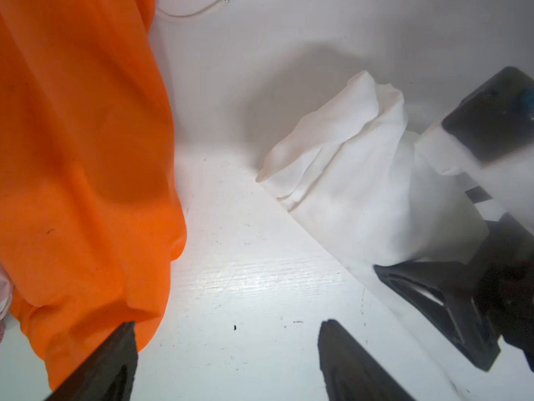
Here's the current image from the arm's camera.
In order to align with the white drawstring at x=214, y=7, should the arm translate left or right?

left

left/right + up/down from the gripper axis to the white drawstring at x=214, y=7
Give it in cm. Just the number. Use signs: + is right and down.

-1.4, -12.6

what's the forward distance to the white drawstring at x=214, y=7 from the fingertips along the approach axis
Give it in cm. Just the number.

18.5

